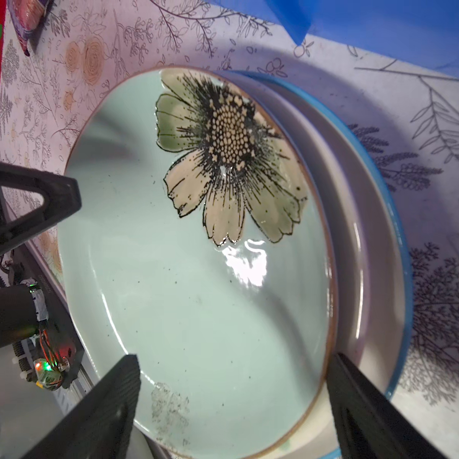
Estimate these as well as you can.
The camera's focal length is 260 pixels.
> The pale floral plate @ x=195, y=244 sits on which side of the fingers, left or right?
Should be left.
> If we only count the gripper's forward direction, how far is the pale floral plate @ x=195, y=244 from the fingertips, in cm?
6.2 cm ahead.
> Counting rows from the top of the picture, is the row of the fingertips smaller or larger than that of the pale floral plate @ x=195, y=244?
The row number is larger for the fingertips.
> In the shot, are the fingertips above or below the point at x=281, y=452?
The fingertips appear above the point at x=281, y=452 in the shot.
